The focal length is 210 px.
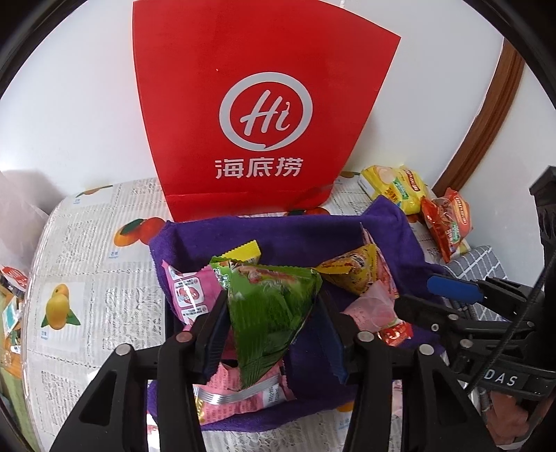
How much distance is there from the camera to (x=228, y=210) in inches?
10.70

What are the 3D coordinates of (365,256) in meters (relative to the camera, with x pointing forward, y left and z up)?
(0.220, -0.100, -0.016)

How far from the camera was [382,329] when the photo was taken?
184 millimetres

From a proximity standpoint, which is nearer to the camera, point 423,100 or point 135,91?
point 135,91

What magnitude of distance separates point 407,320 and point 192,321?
160 millimetres

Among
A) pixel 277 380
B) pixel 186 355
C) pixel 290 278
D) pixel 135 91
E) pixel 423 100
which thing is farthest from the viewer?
pixel 423 100

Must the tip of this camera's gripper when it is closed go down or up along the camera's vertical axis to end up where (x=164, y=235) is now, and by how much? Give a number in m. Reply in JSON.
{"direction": "up", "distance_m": 0.042}

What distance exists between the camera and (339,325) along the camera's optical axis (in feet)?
0.274

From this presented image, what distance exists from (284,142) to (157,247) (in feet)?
0.568

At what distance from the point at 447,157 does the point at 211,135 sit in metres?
0.620

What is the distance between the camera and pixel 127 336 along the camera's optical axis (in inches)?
6.76

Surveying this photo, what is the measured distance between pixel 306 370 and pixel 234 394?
0.296 ft

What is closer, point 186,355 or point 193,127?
point 186,355

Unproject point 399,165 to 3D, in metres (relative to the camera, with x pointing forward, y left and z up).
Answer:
(0.427, -0.300, 0.183)

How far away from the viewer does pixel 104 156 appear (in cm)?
24.7

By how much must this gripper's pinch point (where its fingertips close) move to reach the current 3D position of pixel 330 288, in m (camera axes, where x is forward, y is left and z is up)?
(0.110, -0.066, -0.019)

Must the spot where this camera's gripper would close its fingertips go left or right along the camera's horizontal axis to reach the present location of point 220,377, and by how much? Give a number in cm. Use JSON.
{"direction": "left", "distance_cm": 3.7}

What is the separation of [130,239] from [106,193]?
0.130 m

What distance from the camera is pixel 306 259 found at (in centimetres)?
26.0

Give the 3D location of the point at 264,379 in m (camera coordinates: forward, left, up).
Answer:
(0.142, 0.008, -0.108)

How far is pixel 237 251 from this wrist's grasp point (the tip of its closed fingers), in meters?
0.083

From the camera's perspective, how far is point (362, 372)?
0.061 meters

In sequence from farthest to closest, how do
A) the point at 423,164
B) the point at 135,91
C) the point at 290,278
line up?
the point at 423,164 → the point at 135,91 → the point at 290,278

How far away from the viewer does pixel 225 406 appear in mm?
116

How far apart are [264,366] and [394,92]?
0.431 metres

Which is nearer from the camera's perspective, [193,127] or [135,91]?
[193,127]

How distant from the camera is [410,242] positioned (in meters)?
0.271
